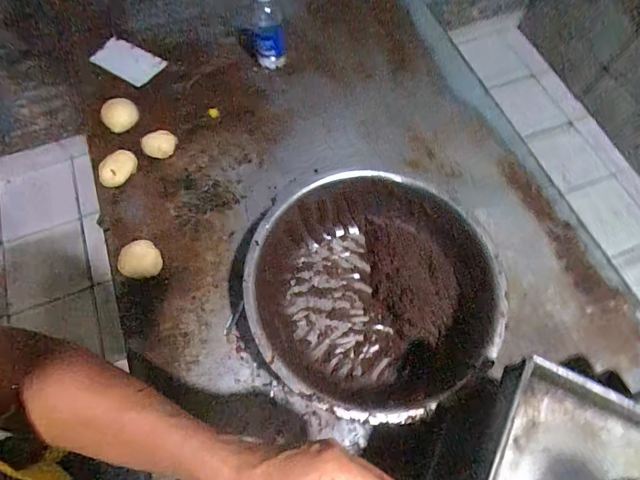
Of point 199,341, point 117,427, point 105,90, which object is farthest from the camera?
point 105,90

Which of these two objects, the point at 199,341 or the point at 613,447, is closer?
the point at 613,447

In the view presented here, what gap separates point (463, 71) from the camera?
836 mm

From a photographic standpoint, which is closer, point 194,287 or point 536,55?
point 194,287

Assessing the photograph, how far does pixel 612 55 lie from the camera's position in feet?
4.77

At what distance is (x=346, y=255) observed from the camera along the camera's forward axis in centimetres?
65.7

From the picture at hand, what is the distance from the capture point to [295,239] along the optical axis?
656 mm

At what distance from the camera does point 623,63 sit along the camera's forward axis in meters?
1.44

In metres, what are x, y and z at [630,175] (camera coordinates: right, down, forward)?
(1.218, -0.255, 1.489)

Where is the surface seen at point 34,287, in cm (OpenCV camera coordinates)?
(-93.4, 15.5, 124.2)

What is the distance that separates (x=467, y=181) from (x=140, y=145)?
633 millimetres

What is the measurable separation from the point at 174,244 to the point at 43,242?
1225mm

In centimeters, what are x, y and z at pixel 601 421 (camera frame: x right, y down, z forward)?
(30.0, 19.4, 40.5)

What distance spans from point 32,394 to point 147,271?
0.34 m

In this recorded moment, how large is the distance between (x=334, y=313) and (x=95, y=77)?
23.89 inches

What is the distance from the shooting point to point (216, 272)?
0.64 m

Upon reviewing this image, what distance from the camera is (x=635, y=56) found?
1418 mm

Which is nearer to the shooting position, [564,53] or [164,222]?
[164,222]

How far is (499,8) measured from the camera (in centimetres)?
153.2

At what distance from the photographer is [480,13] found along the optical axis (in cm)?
152.8

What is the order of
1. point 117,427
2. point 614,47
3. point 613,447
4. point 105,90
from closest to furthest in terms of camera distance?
point 117,427 → point 613,447 → point 105,90 → point 614,47

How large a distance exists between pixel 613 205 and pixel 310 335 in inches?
59.08

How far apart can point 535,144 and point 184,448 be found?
1.70 meters
